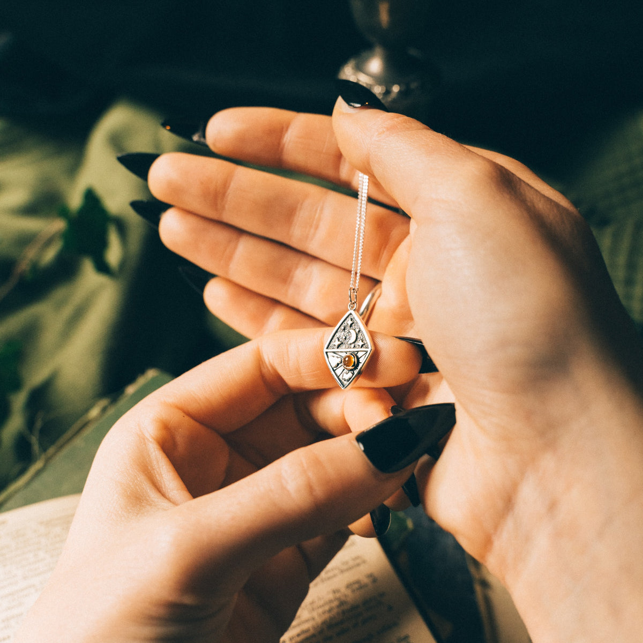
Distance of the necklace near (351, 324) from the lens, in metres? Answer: roughly 0.172 metres
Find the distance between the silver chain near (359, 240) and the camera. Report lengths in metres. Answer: roughly 0.199 metres
